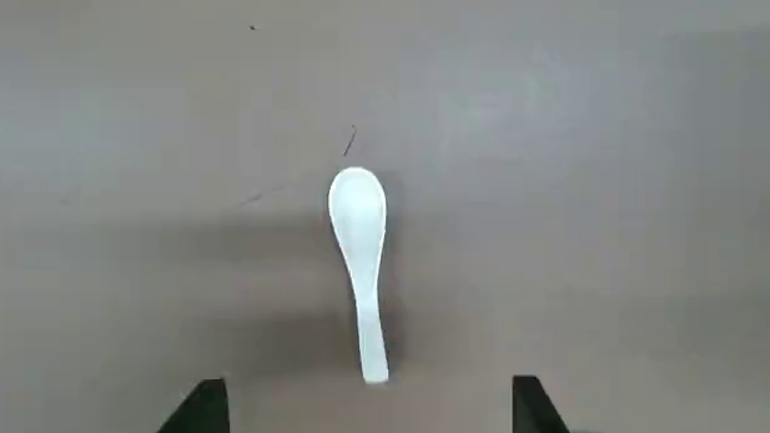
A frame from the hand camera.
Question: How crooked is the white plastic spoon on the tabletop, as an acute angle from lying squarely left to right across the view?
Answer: 89 deg

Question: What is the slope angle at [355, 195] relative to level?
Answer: 1 deg

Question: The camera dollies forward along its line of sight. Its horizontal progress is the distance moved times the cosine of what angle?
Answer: 84 deg

